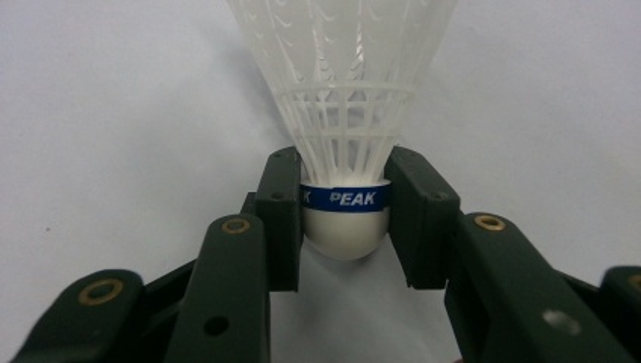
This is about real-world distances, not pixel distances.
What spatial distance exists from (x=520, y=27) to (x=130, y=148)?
0.147 m

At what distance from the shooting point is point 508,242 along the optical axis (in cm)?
6.7

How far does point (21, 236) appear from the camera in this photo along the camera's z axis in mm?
109

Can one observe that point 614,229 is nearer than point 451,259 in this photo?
No

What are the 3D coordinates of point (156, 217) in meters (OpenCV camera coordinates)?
(-0.055, 0.012, 0.110)

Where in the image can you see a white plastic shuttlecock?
(343, 91)

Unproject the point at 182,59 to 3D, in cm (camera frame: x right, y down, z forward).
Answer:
(-4.9, -4.4, 11.7)

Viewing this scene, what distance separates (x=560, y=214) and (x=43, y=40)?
192mm

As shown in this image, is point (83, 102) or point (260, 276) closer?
point (260, 276)

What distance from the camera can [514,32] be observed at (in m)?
0.121

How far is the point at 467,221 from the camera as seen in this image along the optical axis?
0.241 feet

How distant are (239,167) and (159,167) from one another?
0.027 m

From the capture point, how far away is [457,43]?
0.120m

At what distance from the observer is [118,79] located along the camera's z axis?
11.6 centimetres

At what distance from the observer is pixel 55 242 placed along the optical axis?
0.108 meters

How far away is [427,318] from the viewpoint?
0.351 feet

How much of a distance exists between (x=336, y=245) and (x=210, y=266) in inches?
1.51
